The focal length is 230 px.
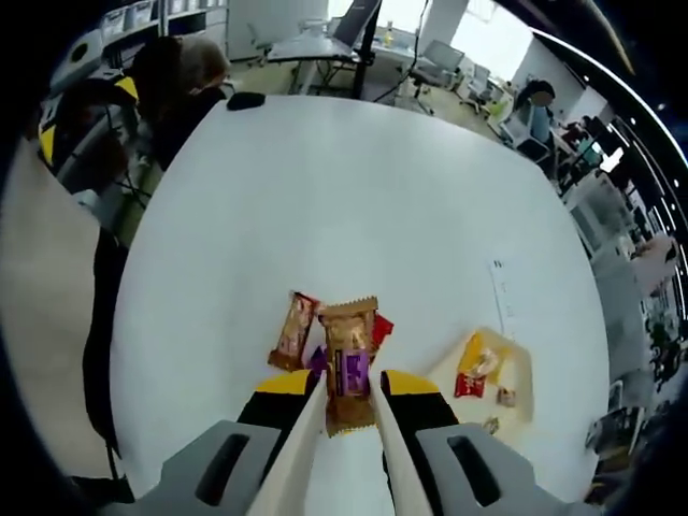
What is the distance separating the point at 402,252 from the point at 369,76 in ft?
8.06

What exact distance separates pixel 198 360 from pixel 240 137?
39.6 centimetres

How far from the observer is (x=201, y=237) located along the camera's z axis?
25.7cm

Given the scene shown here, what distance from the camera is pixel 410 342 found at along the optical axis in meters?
0.25

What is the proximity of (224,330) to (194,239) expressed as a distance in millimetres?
134

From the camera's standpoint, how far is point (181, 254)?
0.24 m

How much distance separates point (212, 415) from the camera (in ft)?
0.56

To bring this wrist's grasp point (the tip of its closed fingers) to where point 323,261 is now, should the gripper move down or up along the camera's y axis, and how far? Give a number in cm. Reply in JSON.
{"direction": "up", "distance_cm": 6.0}

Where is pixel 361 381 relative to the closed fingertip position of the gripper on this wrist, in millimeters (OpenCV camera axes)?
(-4, 9, -12)

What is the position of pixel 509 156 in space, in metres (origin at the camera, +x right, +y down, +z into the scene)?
(0.549, -0.372, 0.567)

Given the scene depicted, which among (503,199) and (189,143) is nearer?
(189,143)

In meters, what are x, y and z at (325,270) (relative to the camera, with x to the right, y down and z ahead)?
(-0.027, 0.006, 0.270)

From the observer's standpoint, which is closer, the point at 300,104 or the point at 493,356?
the point at 493,356

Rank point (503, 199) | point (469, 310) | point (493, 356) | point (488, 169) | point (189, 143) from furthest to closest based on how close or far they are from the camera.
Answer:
1. point (488, 169)
2. point (503, 199)
3. point (189, 143)
4. point (469, 310)
5. point (493, 356)

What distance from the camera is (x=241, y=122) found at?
384mm

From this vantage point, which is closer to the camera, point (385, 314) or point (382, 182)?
point (385, 314)

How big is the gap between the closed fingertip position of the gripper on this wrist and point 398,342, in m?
0.13

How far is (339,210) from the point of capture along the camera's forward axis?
31.3 centimetres

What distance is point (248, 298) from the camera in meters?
0.24

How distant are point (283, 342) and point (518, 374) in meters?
0.32

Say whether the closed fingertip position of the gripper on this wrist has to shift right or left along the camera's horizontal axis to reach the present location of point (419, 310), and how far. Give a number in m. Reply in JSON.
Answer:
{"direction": "right", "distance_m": 0.078}

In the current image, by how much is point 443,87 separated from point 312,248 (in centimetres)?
259.0

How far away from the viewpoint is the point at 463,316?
0.28 m

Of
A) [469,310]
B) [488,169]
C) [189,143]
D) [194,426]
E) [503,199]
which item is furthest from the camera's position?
[488,169]

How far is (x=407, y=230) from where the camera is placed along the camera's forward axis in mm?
320

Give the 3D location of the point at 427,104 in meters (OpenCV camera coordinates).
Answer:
(1.010, -2.050, 2.244)

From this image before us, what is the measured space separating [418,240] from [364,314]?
21.3 centimetres
